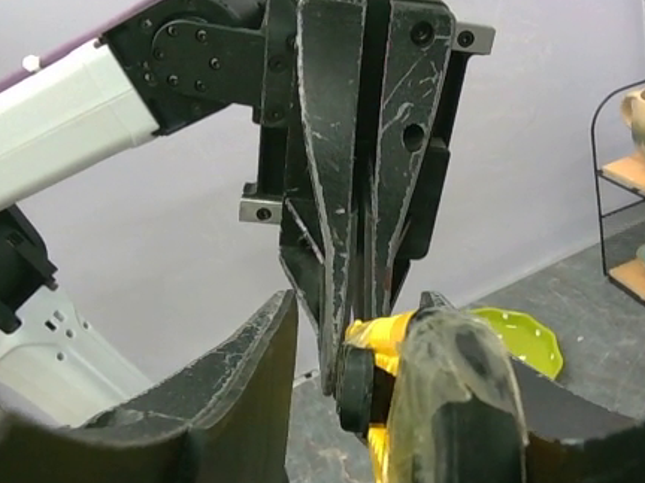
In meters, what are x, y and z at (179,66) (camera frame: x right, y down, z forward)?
(-0.067, -0.083, 0.278)

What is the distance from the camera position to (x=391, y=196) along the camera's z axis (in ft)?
0.598

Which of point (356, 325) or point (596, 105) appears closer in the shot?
point (356, 325)

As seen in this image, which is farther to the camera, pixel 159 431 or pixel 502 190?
pixel 502 190

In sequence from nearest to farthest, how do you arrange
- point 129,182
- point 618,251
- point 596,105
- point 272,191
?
point 272,191 → point 129,182 → point 618,251 → point 596,105

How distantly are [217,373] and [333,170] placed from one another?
9.6 centimetres

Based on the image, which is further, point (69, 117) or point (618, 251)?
point (618, 251)

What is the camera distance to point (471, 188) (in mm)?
822

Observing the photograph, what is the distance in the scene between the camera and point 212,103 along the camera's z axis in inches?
11.34

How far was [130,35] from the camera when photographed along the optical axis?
27.8 centimetres

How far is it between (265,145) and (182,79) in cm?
7.9

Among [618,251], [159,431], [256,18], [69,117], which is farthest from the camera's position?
[618,251]

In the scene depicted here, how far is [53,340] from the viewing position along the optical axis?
408 mm

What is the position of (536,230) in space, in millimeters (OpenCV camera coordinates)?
(332, -17, 882)

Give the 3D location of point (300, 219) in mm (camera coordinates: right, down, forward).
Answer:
(-8, -8, 212)

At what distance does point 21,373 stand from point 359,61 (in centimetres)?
33.9

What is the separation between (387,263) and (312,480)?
0.517 m

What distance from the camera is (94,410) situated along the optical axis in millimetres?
425

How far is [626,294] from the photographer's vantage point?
714 mm

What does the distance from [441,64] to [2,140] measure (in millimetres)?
251

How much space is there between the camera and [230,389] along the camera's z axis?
0.299ft

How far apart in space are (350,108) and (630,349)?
58.8 cm

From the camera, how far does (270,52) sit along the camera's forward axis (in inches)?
7.86
